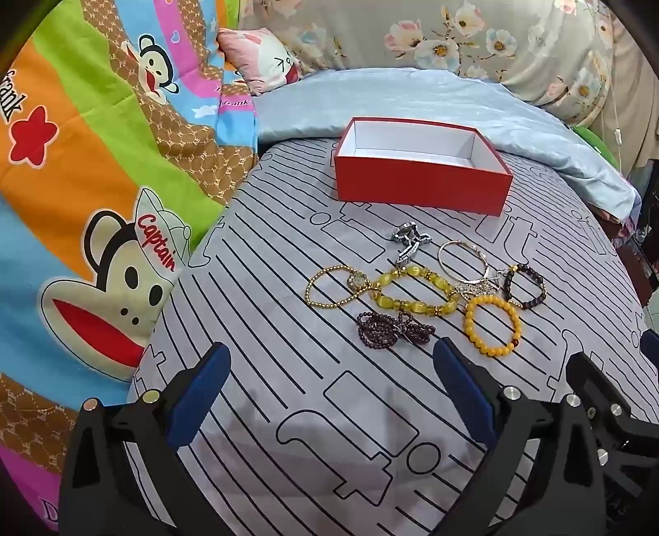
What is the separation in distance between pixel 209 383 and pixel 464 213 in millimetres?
325

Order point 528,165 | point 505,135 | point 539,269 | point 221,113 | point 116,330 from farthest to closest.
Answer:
point 221,113 > point 505,135 > point 528,165 > point 539,269 > point 116,330

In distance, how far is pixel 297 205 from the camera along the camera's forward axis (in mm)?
331

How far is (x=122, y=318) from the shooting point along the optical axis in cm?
19.6

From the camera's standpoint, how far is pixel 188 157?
38.7cm

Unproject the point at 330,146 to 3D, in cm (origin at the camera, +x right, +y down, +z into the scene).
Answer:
(0.2, -23.3, 45.0)

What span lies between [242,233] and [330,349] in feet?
0.608

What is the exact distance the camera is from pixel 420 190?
11.39 inches

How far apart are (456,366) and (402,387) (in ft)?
0.337

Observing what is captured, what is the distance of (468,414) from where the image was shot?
7.1 cm

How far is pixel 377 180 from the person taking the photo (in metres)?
0.293

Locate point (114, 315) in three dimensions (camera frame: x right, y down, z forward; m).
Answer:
(-0.220, 0.048, 0.186)

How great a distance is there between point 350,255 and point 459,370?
19.1 centimetres

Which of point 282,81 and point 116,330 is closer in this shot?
point 116,330

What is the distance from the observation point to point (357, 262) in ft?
0.849

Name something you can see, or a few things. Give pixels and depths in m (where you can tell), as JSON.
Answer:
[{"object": "light blue quilt", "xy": [412, 98], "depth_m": 0.583}, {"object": "yellow stone bracelet", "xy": [416, 290]}, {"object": "silver watch", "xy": [407, 241], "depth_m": 0.264}, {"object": "gold bead bracelet", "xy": [327, 286]}, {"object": "colourful cartoon blanket", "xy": [82, 185]}, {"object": "dark bead bracelet", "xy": [525, 286]}]

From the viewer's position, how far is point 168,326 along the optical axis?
0.224m

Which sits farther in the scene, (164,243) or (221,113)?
(221,113)
